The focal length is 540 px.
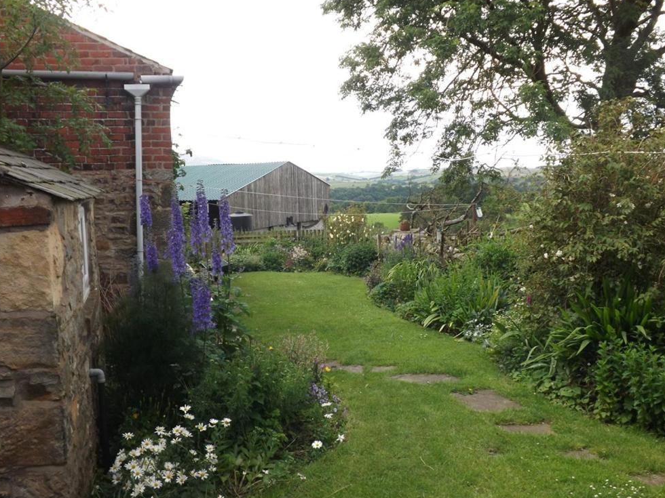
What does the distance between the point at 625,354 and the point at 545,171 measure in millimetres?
2078

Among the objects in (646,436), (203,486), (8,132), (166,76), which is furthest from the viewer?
(166,76)

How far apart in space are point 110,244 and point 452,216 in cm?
888

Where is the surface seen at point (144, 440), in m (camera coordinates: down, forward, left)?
(1.24, 3.49, 1.22)

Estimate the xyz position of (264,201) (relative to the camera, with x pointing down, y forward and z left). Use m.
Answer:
(-2.05, 23.37, 2.92)

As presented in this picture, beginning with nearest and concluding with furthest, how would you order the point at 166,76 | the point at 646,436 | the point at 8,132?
the point at 646,436
the point at 8,132
the point at 166,76

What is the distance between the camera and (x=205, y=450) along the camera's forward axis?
3.73 meters

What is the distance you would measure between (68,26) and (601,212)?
5.74 meters

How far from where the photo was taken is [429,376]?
6.13 m

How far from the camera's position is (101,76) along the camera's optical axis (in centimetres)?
626

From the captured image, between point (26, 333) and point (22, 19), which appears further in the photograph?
point (22, 19)

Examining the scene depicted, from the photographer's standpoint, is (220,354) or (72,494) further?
(220,354)

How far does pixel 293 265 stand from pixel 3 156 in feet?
43.5

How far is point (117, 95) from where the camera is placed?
21.0 ft

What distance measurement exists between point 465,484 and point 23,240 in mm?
3179

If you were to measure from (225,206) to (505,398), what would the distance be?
11.0 feet

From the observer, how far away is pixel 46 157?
6320 mm

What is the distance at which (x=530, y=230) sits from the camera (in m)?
6.06

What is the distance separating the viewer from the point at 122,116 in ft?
21.0

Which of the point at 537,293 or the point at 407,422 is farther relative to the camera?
the point at 537,293

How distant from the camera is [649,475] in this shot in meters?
3.82

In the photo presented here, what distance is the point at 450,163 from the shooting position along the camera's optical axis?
1362 cm

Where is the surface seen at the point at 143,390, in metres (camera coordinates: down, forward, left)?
(1.10, 4.16, 1.46)
